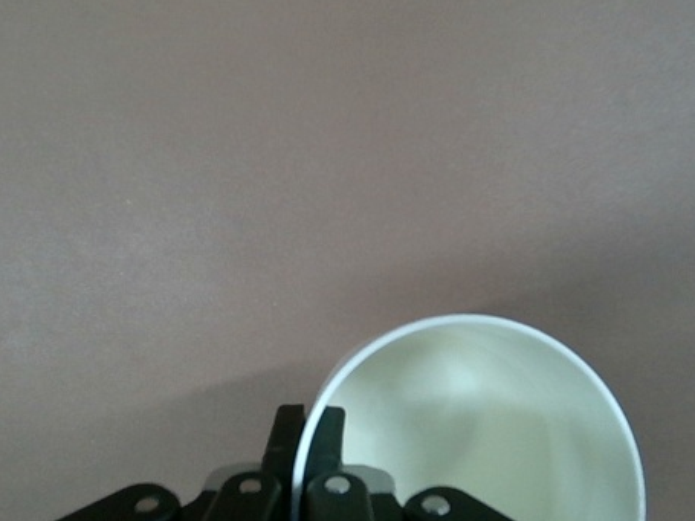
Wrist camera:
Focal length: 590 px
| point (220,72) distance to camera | 27.3 cm |
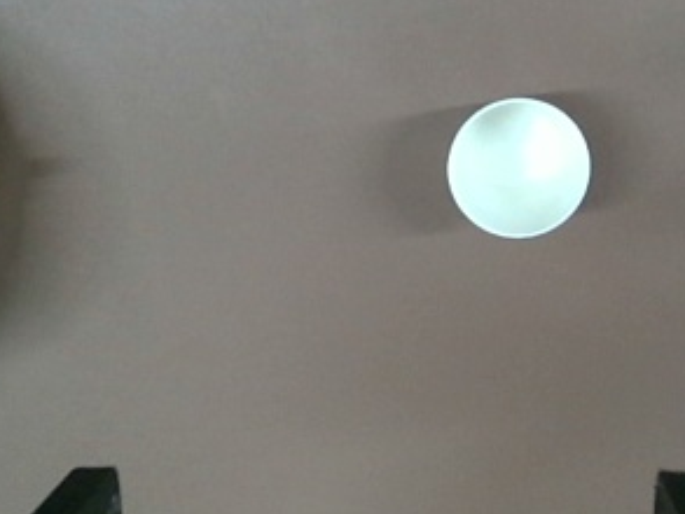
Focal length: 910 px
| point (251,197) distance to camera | 59.1 cm |
